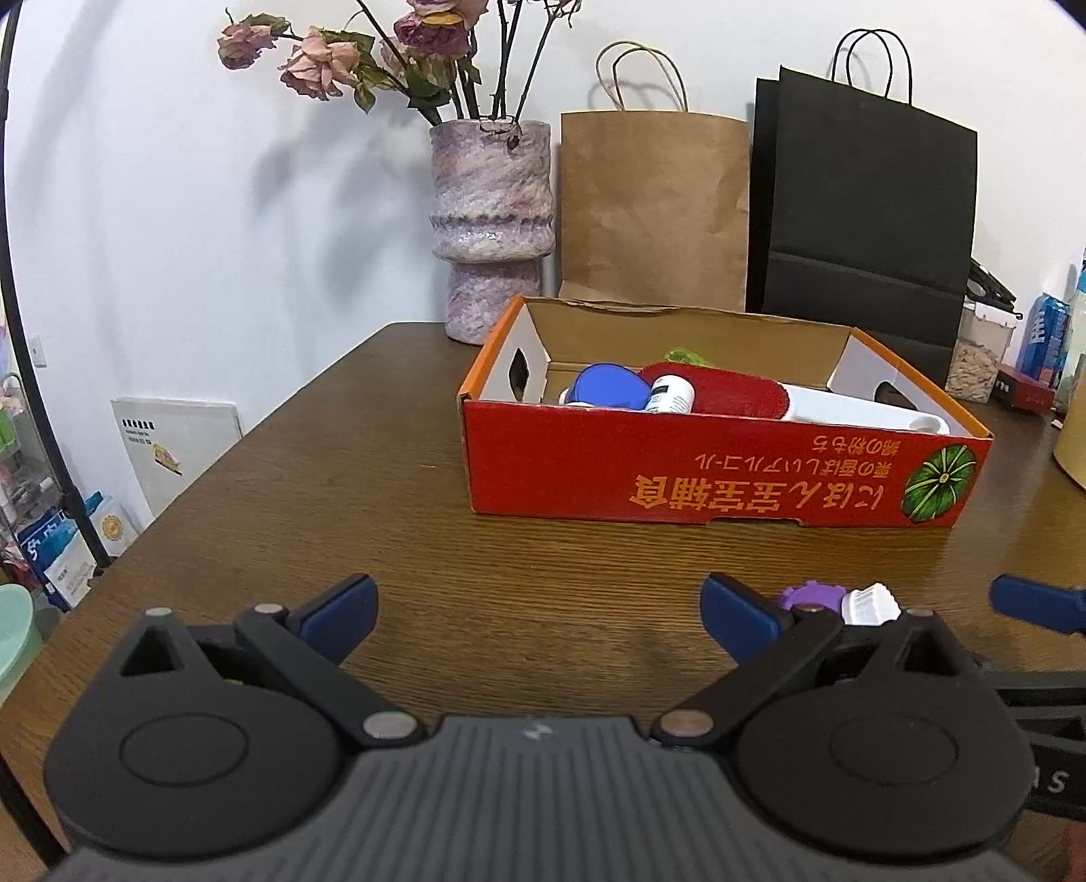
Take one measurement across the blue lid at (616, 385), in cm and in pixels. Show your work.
True size ≈ 5.1 cm
Edges: (574, 382), (650, 389)
Apparent size = √((650 − 574)² + (389 − 382)²) = 76 px
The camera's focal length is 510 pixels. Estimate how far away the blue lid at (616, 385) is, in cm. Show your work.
Depth = focal length × true size / apparent size = 510 × 5.1 / 76 = 34.2 cm
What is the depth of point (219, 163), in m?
0.56
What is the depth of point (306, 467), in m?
0.32
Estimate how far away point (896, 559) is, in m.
0.24
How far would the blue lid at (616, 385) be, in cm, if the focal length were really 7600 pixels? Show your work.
Depth = focal length × true size / apparent size = 7600 × 5.1 / 76 = 510.0 cm
